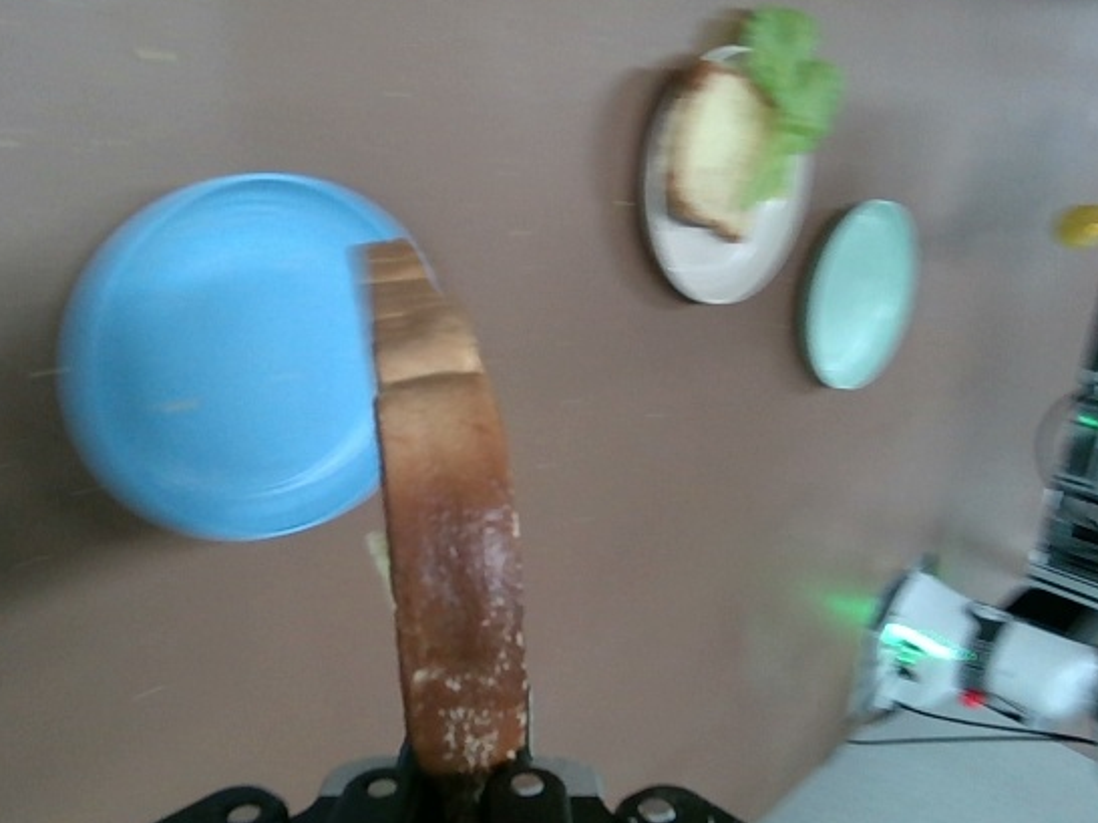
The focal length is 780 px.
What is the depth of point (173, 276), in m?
0.387
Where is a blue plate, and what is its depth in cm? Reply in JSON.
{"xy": [218, 381], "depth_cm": 41.7}
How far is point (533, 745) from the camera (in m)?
0.695
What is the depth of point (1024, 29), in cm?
96.7
